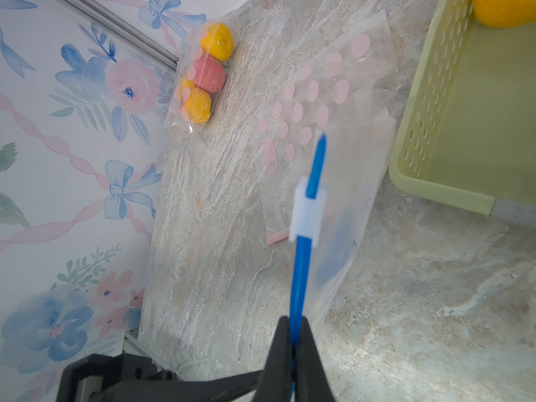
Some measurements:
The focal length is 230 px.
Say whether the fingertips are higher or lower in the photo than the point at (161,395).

Higher

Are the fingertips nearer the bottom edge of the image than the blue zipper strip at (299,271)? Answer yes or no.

Yes

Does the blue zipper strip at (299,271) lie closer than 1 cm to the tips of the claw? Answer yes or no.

No

